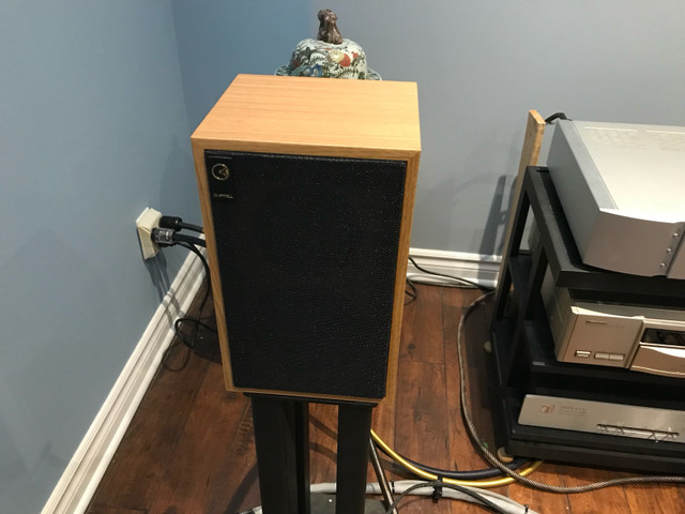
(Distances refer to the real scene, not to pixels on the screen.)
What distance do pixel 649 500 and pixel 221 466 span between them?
804 millimetres

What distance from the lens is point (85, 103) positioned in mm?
922

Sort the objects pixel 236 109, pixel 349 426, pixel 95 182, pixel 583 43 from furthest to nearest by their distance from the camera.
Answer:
pixel 583 43
pixel 95 182
pixel 349 426
pixel 236 109

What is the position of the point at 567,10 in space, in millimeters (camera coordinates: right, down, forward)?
(461, -505, 1137)

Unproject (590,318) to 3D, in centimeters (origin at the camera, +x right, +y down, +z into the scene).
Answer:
(38, 9, 85)

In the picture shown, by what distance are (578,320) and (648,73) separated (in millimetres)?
657

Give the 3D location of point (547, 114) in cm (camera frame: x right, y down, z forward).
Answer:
(47, -32, 126)

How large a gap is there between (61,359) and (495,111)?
1.02 meters

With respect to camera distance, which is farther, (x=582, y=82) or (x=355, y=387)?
(x=582, y=82)

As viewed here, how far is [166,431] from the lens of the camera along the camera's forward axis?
3.73 ft

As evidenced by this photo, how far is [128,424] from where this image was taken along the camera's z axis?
115 centimetres

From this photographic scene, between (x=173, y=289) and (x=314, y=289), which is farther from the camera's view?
(x=173, y=289)

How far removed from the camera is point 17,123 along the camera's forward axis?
0.77 metres

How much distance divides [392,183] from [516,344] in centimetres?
69

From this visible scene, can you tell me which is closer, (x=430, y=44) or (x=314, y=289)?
(x=314, y=289)

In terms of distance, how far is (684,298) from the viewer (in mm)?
851

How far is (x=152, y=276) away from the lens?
4.05 feet

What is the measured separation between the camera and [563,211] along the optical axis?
94 cm

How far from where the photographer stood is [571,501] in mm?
1023

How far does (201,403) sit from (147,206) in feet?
1.44

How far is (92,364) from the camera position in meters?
1.01

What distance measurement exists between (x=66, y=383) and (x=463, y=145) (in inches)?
38.4

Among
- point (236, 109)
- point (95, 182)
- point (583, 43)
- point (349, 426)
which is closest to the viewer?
point (236, 109)
